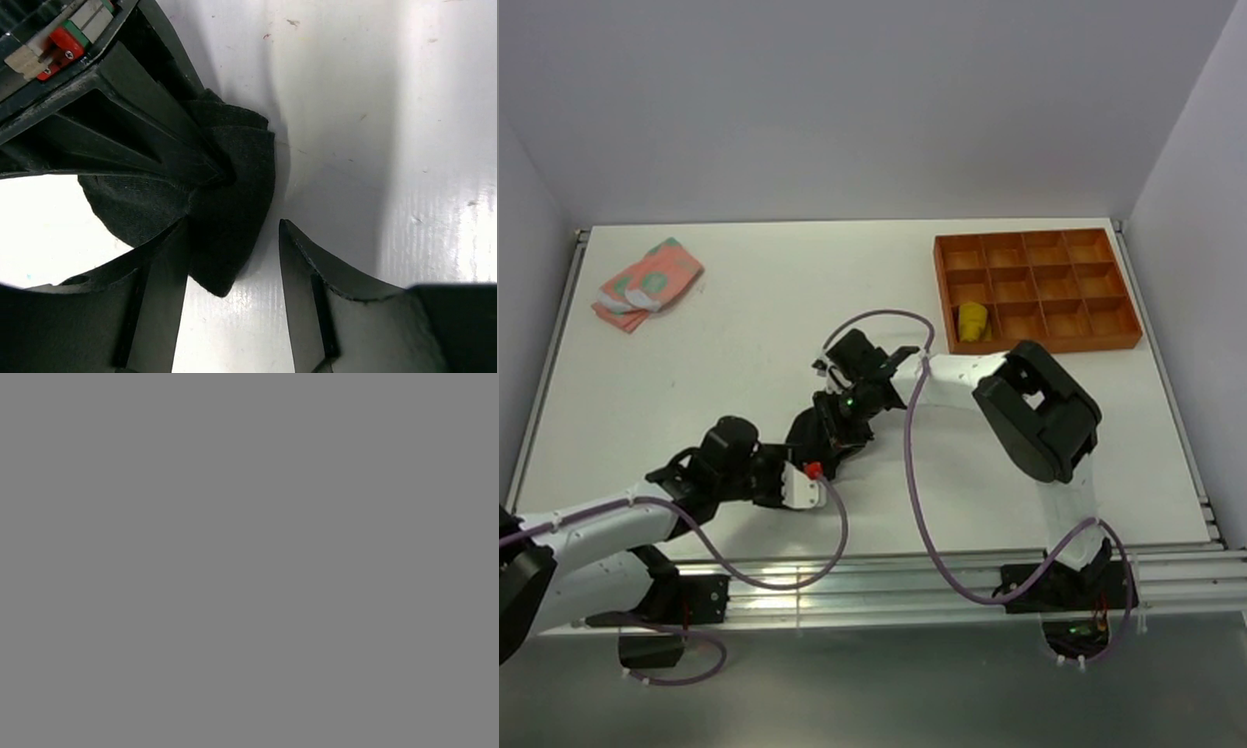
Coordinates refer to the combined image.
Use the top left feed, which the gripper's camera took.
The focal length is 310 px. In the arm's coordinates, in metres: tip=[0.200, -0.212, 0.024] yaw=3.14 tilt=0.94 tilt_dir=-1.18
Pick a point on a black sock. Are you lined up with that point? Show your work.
Black sock: at (241, 179)
Spot straight below the gripper: (235, 224)
Gap right in the image ≈ 0.006 m
Gap up in the image ≈ 0.022 m
Image right, in the arm's axes = (cos(yaw), sin(yaw)) = (cos(3.14), sin(3.14)) = (-1.000, 0.002)
Image up, in the arm's axes = (-sin(yaw), cos(yaw)) = (-0.002, -1.000)
Move = gap right × image right + gap up × image up = 0.006 × (-1.000, 0.002) + 0.022 × (-0.002, -1.000) = (-0.006, -0.022) m
Goal = tip + move = (0.200, -0.212) + (-0.006, -0.022) = (0.194, -0.234) m
Length of the move = √((-0.006)² + (-0.022)²) = 0.023 m
Lined up (within 0.02 m)? 0.023 ≥ 0.02, so no
